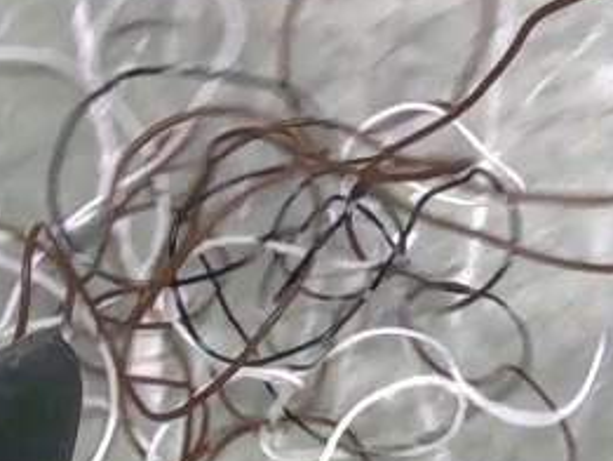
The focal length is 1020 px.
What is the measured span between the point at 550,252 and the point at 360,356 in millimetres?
78

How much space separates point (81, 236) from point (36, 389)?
14.2 centimetres

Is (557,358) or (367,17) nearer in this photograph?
(367,17)

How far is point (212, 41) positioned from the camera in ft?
0.95

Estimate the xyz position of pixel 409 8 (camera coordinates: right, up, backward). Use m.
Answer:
(0.033, 0.070, -0.317)

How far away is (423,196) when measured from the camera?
0.32 metres

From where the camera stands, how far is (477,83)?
326 mm

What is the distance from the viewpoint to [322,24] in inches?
11.99

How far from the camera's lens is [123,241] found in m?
0.28

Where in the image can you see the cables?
(268, 231)

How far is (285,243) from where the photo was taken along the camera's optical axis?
297 millimetres

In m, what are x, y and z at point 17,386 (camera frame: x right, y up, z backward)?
(-0.035, -0.019, -0.128)

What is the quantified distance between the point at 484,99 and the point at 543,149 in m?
0.03

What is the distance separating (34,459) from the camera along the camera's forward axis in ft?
0.44

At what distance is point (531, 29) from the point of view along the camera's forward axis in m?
0.33

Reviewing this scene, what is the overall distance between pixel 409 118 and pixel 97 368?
120mm

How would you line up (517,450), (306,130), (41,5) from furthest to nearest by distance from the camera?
1. (517,450)
2. (306,130)
3. (41,5)

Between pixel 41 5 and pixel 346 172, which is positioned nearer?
pixel 41 5
